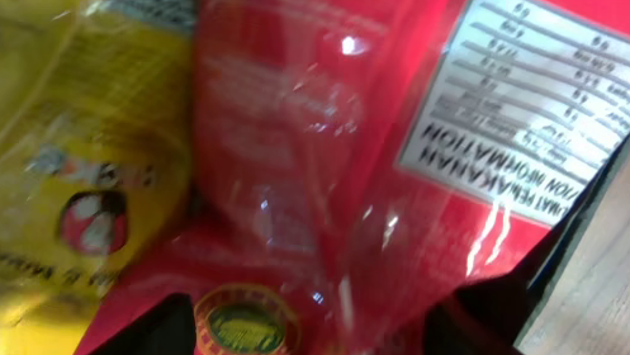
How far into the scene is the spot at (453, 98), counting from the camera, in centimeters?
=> 8.1
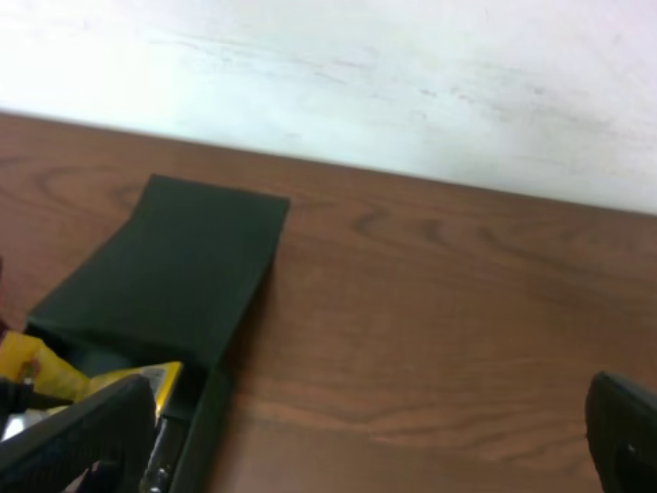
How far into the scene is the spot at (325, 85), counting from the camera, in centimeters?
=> 55.2
